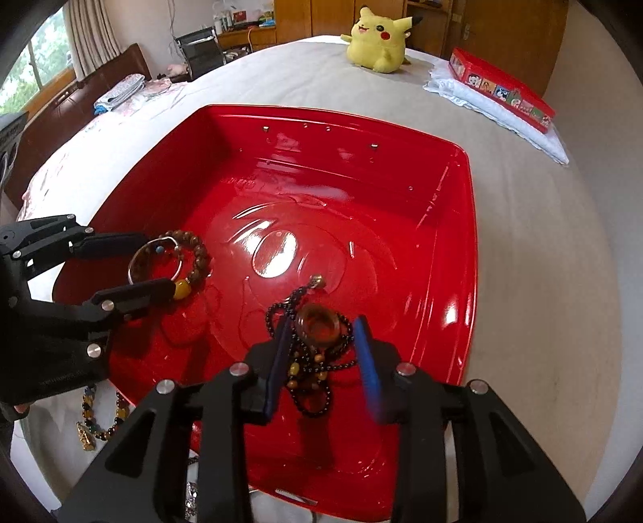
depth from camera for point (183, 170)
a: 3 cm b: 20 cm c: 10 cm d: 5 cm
b
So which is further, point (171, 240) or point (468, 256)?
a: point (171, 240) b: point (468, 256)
a
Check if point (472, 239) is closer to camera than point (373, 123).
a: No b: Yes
b
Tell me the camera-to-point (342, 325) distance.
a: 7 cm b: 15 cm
b
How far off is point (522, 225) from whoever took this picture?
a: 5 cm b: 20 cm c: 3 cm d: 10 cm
b
